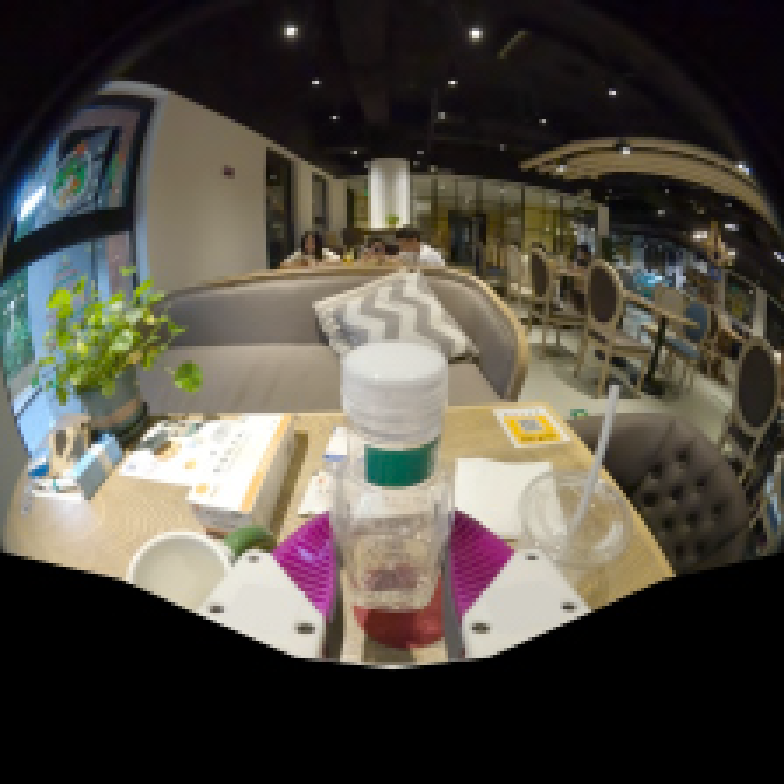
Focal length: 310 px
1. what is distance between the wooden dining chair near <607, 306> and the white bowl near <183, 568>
234.5 cm
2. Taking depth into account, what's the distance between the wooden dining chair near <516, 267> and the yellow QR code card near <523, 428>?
336.1 cm
